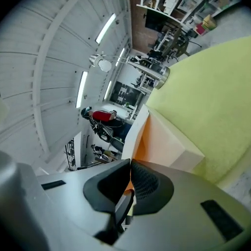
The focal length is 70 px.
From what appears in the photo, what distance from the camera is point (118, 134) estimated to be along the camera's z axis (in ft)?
4.343

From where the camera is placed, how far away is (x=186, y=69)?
0.175m

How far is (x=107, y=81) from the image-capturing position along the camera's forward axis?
444.7 cm

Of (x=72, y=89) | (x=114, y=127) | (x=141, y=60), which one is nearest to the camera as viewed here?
(x=114, y=127)

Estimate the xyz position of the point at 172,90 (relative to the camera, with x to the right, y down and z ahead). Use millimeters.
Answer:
(185, -139, 245)

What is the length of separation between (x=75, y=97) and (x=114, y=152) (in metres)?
4.023

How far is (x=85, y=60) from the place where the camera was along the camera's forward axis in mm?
1891

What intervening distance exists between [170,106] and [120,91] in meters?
5.250

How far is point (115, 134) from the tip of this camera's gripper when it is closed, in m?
1.233

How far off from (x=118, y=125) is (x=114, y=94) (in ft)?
14.249

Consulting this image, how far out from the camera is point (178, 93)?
0.664 feet

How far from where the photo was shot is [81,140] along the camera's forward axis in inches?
157.27

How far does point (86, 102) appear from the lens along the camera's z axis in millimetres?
3479

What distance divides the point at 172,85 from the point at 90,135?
17.431 feet

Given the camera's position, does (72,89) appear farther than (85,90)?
No

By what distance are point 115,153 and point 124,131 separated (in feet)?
13.644

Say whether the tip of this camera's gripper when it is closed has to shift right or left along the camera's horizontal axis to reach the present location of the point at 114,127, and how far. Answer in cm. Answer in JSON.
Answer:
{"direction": "left", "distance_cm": 19.8}

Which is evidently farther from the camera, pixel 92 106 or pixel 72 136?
pixel 92 106

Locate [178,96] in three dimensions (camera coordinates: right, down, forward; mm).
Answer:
(172, -96, 198)

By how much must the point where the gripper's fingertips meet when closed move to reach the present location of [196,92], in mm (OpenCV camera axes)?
(170, -132, 17)

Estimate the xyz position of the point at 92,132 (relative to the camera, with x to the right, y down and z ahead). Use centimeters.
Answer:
(-224.7, 44.6, 476.6)

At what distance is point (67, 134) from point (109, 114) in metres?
2.763

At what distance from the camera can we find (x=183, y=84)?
179 millimetres

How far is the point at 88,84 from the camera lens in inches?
112.49

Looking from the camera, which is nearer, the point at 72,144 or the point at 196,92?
the point at 196,92

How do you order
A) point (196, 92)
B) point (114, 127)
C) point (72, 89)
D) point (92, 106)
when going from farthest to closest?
point (92, 106) > point (72, 89) > point (114, 127) > point (196, 92)

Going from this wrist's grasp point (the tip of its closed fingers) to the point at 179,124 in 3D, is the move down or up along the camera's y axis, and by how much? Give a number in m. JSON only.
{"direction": "up", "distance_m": 0.053}
